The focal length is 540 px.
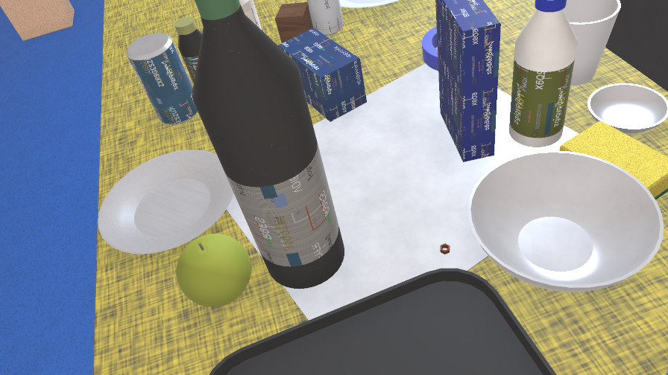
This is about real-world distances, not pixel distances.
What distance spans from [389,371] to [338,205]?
217 millimetres

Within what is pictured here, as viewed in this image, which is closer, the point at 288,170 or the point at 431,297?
the point at 288,170

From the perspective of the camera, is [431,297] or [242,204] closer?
[242,204]

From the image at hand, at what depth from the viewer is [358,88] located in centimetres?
74.7

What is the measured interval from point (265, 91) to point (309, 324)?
232mm

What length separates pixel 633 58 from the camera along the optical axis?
1129 mm

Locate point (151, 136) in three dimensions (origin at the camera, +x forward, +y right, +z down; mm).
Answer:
(808, -273, -76)

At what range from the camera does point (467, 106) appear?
0.595m

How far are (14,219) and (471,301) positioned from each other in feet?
5.829

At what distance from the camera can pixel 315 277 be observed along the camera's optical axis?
0.556 metres

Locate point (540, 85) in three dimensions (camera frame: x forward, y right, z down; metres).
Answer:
(0.589, 0.225, -0.111)

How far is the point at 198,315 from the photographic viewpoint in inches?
22.33

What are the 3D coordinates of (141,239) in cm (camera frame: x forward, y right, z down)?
(64.5, -23.0, 6.3)

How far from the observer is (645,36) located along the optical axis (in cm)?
107.7

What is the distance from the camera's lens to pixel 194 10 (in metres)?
1.088

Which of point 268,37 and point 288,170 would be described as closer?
point 268,37

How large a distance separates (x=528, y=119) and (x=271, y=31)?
1.718ft

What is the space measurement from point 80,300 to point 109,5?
0.827 metres

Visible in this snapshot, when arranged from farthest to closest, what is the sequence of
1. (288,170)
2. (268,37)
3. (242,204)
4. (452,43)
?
1. (452,43)
2. (242,204)
3. (288,170)
4. (268,37)

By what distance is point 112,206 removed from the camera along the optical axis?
2.246 feet

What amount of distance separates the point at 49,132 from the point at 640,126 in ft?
7.020

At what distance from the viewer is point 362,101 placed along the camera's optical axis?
30.15 inches

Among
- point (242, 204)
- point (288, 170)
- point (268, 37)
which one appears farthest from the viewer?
point (242, 204)
